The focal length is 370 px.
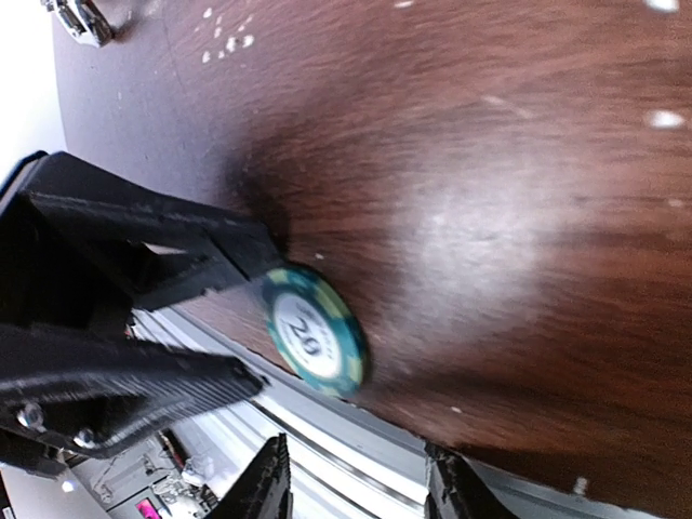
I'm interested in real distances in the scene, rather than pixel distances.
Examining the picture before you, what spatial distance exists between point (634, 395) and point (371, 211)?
0.057 metres

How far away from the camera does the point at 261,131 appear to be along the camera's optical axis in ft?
0.275

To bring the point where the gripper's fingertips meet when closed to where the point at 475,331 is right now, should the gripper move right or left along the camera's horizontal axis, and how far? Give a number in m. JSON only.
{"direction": "right", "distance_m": 0.020}

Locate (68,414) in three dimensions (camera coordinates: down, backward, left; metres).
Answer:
(0.046, -0.077, 0.082)

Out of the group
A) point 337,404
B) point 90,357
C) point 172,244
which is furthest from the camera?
point 337,404

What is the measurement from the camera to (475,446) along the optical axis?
7.2cm

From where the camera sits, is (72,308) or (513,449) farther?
(72,308)

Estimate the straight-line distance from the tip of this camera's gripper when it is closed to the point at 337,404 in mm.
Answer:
18

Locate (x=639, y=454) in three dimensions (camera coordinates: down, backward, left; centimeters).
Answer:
(3.5, -4.4, -5.1)

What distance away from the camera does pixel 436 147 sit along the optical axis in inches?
2.16

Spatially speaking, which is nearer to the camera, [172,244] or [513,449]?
[513,449]

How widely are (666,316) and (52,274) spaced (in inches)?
5.91

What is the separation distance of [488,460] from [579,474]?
0.85 inches

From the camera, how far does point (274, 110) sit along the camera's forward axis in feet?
0.256

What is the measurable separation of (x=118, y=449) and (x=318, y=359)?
7.1cm

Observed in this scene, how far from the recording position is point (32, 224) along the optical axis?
0.080 meters

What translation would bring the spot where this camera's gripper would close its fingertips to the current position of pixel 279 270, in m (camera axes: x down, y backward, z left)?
(-0.051, -0.004, 0.021)

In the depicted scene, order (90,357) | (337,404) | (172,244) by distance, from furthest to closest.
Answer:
1. (337,404)
2. (172,244)
3. (90,357)

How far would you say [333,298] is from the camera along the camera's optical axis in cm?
8.5

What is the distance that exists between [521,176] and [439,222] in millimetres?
17

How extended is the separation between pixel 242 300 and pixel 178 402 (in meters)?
0.054

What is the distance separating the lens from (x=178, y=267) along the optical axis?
104mm

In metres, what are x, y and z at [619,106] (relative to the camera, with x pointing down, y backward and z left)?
(-0.019, -0.034, -0.033)

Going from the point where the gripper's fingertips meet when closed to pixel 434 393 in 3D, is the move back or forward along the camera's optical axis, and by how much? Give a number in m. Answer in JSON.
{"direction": "back", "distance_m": 0.017}

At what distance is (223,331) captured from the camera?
0.504ft

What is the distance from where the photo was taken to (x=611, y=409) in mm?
47

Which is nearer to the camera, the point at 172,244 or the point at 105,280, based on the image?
the point at 172,244
